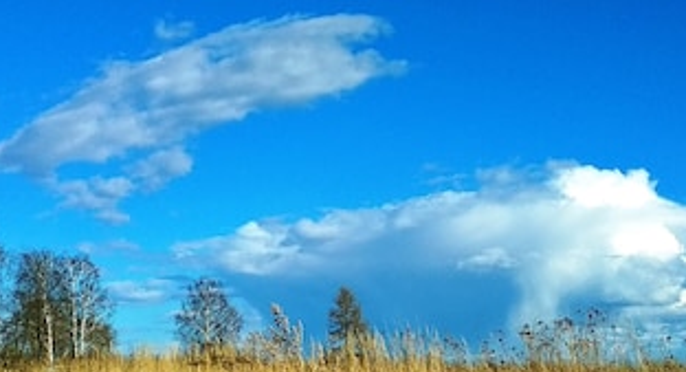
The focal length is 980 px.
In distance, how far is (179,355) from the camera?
16442 millimetres

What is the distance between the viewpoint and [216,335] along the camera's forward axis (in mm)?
14536

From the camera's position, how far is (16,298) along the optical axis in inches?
1806

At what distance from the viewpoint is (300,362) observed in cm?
1227

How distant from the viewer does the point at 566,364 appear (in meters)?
11.8

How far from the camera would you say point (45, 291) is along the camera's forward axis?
1781 inches
